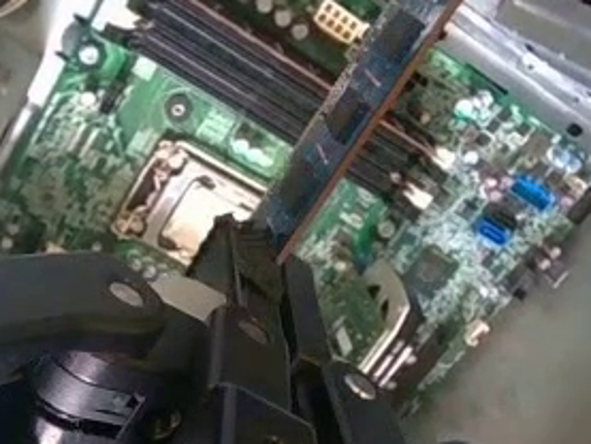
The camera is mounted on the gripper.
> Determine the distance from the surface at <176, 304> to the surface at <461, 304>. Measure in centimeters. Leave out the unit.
32.6
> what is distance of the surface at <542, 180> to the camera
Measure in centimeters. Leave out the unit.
41.0
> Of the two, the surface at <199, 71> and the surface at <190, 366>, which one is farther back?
surface at <199, 71>
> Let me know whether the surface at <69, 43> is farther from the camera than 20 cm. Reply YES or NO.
YES
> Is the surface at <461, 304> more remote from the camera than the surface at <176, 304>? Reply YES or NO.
YES
